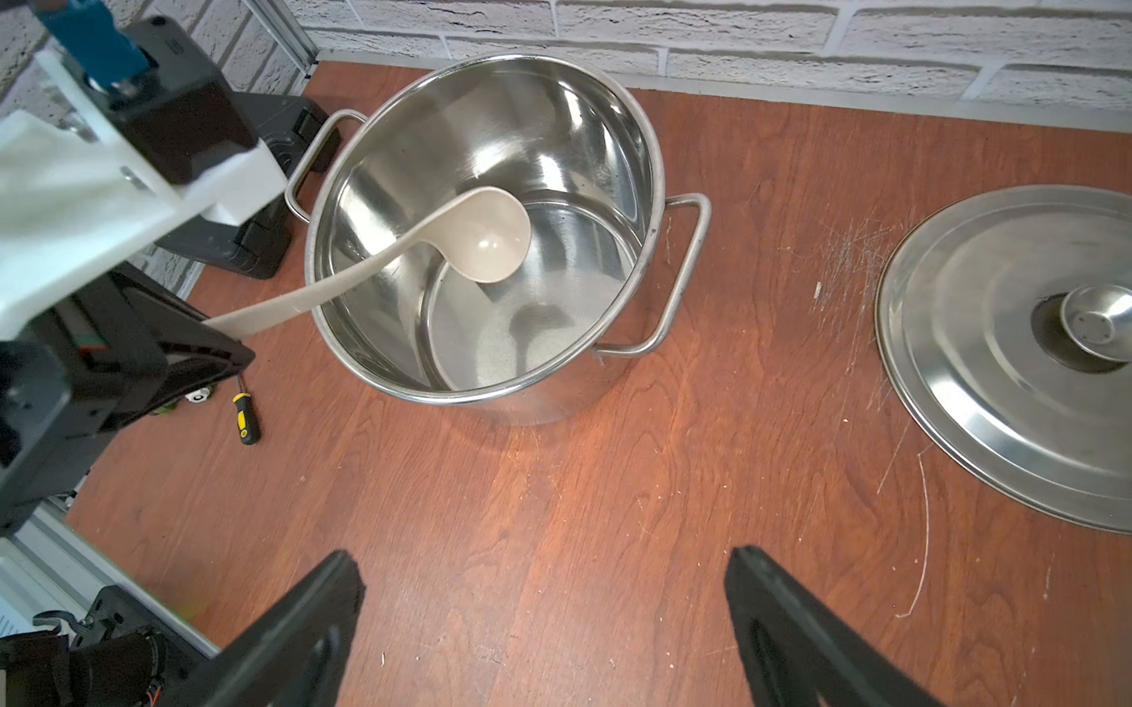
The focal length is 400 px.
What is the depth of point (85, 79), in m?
0.11
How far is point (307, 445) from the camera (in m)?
0.43
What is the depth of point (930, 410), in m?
0.32
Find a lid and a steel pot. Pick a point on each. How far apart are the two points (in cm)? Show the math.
Lid: pixel (1004, 386), depth ≈ 30.3 cm
Steel pot: pixel (525, 124), depth ≈ 36.6 cm
Offset across the image ≈ 43.1 cm
Depth offset = 36.6 − 30.3 = 6.3 cm
Distance = √(offset across the image² + depth offset²) = √(43.1² + 6.3²) = 43.6 cm
